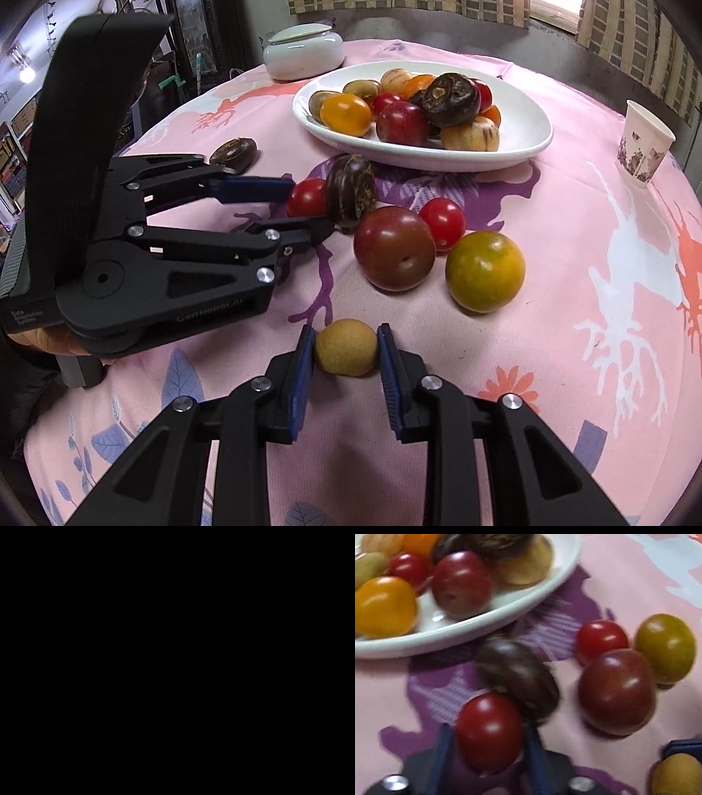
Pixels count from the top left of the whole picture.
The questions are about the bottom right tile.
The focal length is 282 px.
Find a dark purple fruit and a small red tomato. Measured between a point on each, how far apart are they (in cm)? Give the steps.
Dark purple fruit: pixel (517, 678), depth ≈ 11.0 cm
Small red tomato: pixel (490, 732), depth ≈ 10.8 cm
Difference across the image ≈ 2.3 cm
Depth difference = 11.0 − 10.8 = 0.2 cm
Straight-line distance = √(difference across the image² + depth difference²) = √(2.3² + 0.2²) = 2.3 cm
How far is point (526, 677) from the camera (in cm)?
11.0
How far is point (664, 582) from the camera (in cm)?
20.2
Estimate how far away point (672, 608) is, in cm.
18.2
